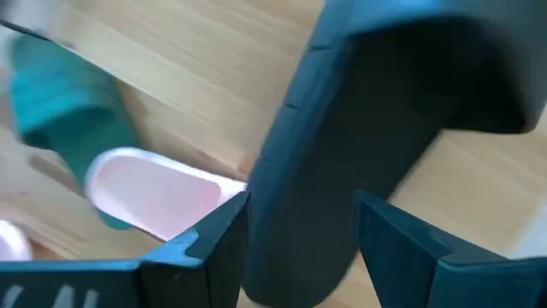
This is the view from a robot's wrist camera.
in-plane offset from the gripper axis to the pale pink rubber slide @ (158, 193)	Left: 14 cm, down: 9 cm.
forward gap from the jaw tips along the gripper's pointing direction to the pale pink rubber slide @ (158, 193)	17 cm.
